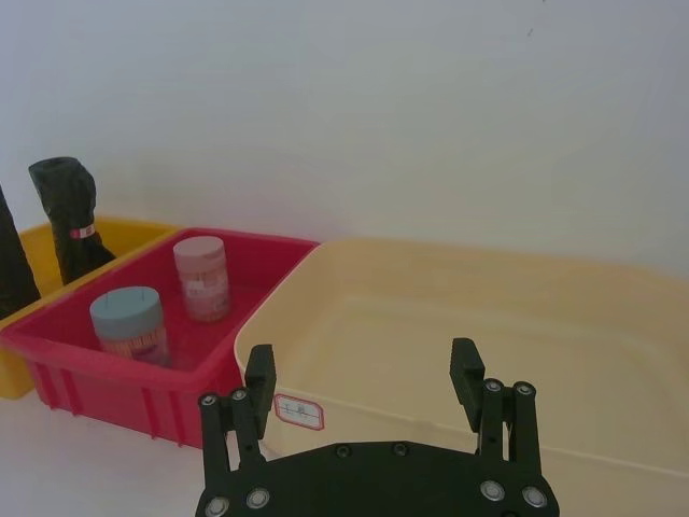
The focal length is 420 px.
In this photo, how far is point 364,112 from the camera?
1.373 feet

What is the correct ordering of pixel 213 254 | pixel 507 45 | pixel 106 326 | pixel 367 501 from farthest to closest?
pixel 213 254
pixel 507 45
pixel 106 326
pixel 367 501

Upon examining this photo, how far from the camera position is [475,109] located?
388 mm

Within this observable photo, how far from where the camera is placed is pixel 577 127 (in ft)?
1.208

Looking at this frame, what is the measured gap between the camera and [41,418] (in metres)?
0.328

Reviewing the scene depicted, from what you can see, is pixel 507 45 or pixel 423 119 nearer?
pixel 507 45

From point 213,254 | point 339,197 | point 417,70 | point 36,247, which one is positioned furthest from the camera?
point 36,247

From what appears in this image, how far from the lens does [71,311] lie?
36.2 centimetres

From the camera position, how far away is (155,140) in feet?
1.634

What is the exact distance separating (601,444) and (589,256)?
0.183 metres

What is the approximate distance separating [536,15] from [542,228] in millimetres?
189

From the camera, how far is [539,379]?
366 mm

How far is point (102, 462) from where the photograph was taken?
0.293 m

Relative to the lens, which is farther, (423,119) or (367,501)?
(423,119)

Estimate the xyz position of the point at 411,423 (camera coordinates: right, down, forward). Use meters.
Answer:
(0.033, 0.083, 0.211)

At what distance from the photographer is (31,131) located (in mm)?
539

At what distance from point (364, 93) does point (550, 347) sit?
0.305 metres

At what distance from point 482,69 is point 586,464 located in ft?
1.040

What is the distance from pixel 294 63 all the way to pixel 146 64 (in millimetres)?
175

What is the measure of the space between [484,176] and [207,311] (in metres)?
0.312

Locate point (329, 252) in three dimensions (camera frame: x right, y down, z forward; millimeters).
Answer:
(-18, -7, 457)

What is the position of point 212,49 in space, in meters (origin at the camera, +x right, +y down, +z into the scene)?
(-0.138, -0.217, 0.434)

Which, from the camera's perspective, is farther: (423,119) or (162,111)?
(162,111)
